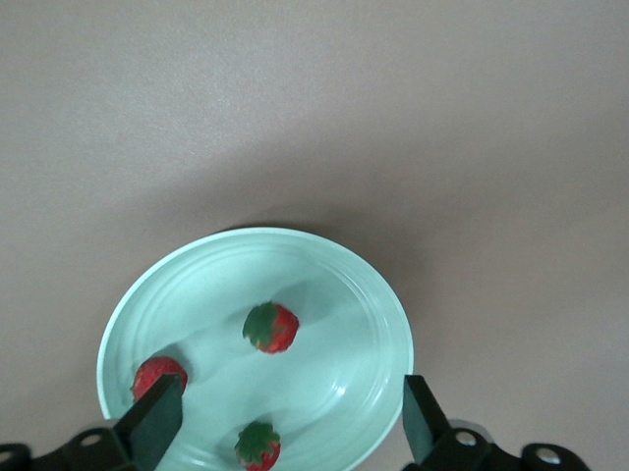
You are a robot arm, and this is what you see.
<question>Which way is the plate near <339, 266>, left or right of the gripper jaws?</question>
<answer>Should be right.</answer>
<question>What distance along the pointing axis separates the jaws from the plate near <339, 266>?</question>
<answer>It's 8.2 centimeters.</answer>
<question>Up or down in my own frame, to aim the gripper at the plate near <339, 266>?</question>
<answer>Shift up.</answer>
